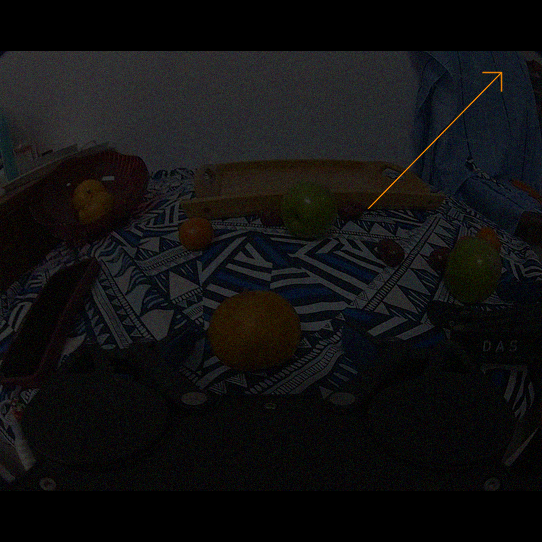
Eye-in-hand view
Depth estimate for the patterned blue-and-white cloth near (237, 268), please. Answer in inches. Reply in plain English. Roughly 8.6 inches.
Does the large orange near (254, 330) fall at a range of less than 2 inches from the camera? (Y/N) N
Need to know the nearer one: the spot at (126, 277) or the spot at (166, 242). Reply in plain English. The spot at (126, 277), I think.
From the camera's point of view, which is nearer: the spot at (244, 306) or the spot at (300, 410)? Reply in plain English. The spot at (300, 410).
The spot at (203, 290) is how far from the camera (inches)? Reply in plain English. 7.8 inches from the camera.
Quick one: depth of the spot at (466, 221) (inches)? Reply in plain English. I'd estimate 12.3 inches.
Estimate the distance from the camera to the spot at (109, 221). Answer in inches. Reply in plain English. 11.6 inches from the camera.
